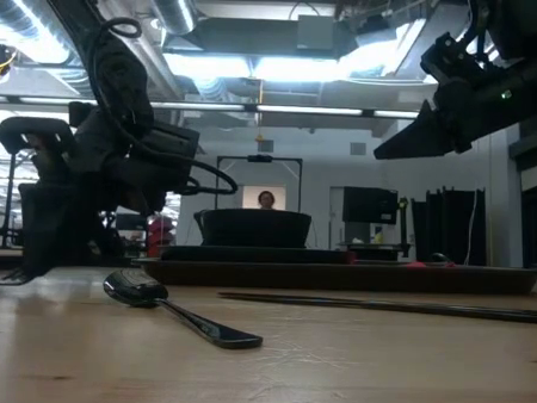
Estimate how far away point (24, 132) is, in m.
0.31
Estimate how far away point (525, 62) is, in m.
0.38
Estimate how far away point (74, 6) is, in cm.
43.9
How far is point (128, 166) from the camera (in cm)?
38.9
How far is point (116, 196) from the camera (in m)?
0.41
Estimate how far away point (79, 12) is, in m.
0.44
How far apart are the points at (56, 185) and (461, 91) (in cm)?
36.5
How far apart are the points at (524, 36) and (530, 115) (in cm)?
7.5
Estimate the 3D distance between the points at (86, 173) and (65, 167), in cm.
1.9
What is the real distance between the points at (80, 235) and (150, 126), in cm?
14.8
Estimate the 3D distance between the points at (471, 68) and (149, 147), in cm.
35.2
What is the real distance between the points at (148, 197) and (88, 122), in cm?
12.3
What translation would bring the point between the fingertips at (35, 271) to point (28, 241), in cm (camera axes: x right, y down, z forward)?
-1.0, -2.5, 0.6
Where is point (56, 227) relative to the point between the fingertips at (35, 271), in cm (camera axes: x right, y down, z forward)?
1.1, -3.8, 1.2
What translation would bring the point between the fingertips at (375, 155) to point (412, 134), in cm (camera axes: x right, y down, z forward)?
3.3, -1.8, -2.9
